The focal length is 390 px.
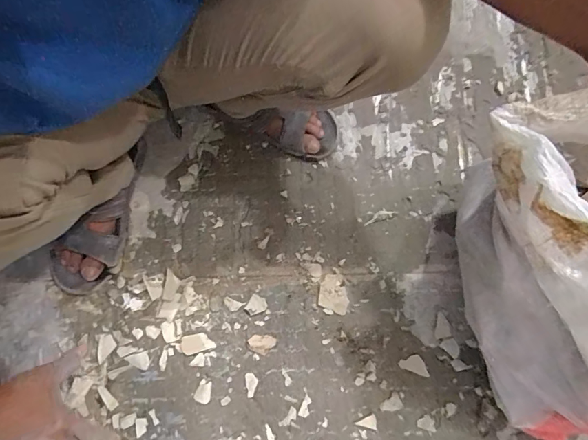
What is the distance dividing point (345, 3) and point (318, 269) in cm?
39.6

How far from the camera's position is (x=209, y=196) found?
2.174ft

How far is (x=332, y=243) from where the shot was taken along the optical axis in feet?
2.091

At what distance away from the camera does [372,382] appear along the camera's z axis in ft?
1.903

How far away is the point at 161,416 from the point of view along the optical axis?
0.569 meters

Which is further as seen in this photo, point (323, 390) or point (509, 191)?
point (323, 390)

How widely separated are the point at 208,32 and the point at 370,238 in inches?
15.36

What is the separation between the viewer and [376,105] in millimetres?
714

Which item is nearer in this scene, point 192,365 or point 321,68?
point 321,68

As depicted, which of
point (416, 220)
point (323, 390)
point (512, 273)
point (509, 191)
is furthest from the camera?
point (416, 220)

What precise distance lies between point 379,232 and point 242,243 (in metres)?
0.224

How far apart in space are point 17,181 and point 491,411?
63.9cm

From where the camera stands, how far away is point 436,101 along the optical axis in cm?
71.2

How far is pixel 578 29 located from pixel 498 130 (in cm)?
8.0

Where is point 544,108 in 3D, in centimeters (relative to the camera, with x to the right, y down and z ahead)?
(15.9, -7.1, 25.0)

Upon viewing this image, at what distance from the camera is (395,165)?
67.8 cm

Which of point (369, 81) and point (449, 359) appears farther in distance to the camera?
point (449, 359)

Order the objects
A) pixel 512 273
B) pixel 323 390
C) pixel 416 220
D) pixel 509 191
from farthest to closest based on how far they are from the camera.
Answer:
pixel 416 220 → pixel 323 390 → pixel 512 273 → pixel 509 191

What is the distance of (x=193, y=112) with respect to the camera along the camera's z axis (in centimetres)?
69.6

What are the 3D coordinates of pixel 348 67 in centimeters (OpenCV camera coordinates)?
(4.7, -13.2, 34.2)

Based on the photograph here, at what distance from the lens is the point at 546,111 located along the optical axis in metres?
0.248

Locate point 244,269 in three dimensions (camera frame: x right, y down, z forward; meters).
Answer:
(-0.078, 0.079, 0.628)

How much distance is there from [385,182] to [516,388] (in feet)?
1.144
